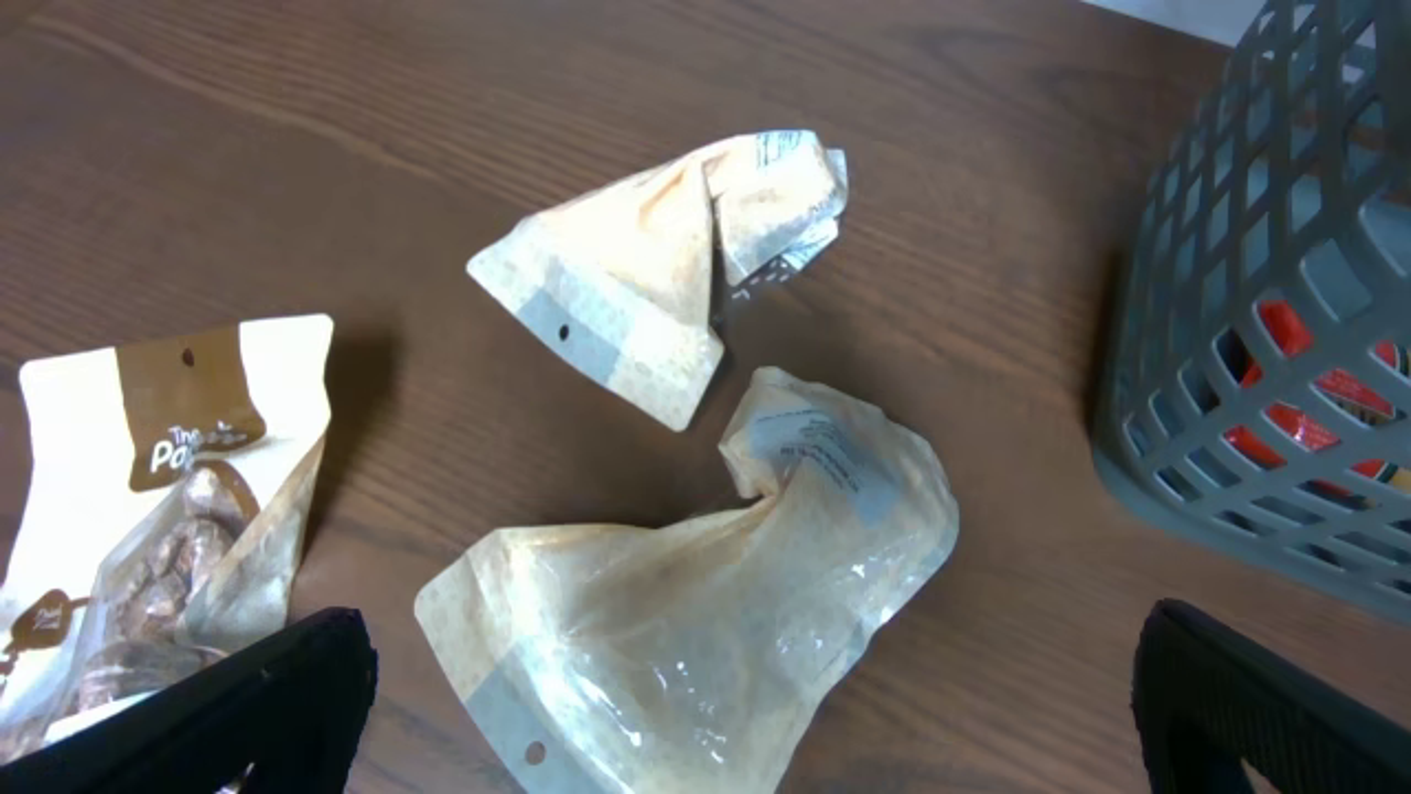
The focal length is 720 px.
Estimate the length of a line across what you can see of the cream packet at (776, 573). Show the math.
Actual span ≈ 21.1 cm
Edge pixels: (491, 747), (942, 473)
Apparent span = sqrt((942 - 491)^2 + (747 - 473)^2) = 528 px
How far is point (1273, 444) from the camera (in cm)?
24.3
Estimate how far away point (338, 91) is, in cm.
42.6
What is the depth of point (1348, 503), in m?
0.249
